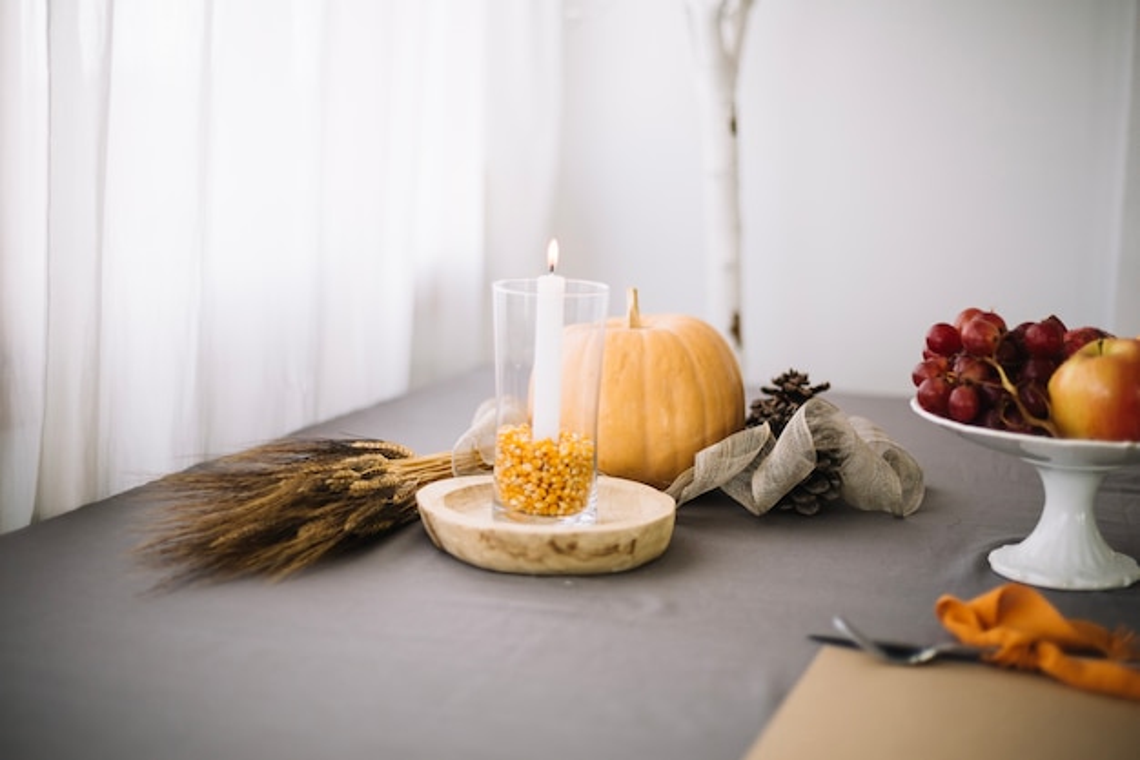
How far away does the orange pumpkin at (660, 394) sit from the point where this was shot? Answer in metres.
1.66 meters

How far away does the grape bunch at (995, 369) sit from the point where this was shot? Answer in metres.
1.43 meters

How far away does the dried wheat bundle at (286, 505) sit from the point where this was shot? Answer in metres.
1.45 meters

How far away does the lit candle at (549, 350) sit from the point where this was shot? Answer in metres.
1.47 meters

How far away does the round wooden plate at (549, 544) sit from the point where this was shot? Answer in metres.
1.41 meters

